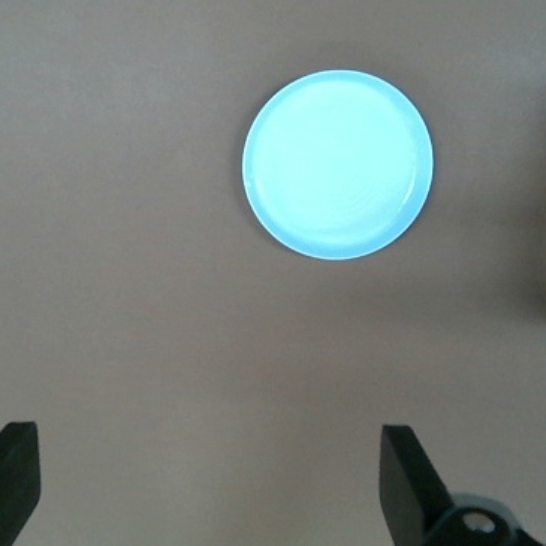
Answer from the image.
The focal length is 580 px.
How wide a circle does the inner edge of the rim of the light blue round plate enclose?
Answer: around 17.2cm
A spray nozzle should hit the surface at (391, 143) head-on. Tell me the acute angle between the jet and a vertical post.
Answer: around 4 deg
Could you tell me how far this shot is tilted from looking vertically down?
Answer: around 14 deg
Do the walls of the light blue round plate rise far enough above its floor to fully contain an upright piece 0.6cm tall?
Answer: yes
